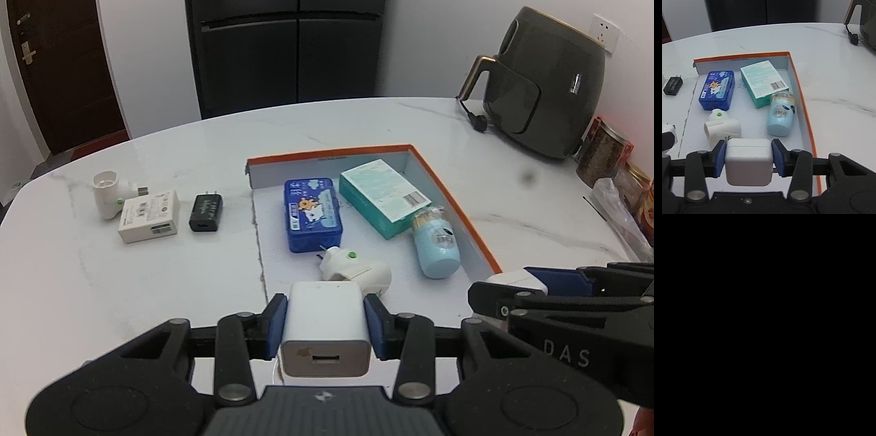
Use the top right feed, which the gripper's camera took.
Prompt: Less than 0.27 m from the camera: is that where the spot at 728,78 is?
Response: No

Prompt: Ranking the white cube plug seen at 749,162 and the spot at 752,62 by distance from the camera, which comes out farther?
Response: The more distant is the spot at 752,62.

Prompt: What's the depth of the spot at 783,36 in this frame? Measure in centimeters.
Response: Maybe 53.6 cm.

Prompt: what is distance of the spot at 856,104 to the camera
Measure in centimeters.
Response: 35.5 cm from the camera.

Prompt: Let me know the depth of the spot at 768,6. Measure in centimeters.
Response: About 120.6 cm.

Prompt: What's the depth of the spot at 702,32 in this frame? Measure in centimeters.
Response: 124.4 cm or so.

